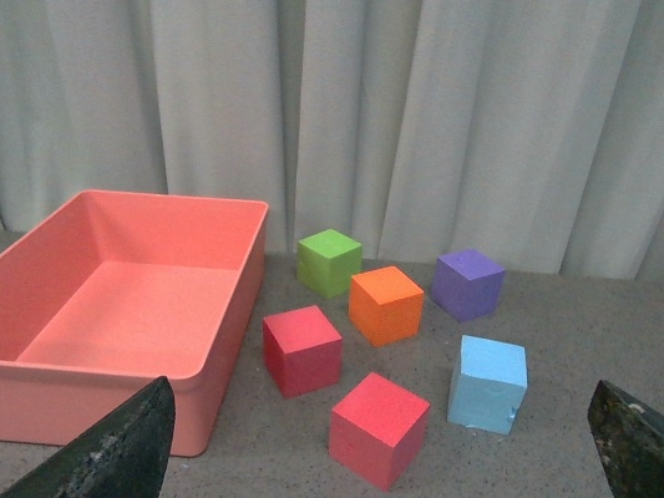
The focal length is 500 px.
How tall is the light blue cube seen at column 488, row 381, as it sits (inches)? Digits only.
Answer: 2.4
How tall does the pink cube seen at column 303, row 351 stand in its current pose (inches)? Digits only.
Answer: 2.3
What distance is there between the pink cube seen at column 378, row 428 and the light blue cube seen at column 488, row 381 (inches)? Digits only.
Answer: 4.6
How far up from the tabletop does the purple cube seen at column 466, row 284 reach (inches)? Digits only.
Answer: 2.4
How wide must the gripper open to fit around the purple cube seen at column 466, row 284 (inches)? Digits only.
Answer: 3.2
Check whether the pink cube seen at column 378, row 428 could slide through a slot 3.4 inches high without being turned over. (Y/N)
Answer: Y
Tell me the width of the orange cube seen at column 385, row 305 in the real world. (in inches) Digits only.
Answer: 3.3
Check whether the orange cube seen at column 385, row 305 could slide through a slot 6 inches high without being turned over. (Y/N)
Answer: Y
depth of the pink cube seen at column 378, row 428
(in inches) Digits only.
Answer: 15.2
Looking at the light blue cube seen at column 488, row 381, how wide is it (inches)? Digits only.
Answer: 2.5
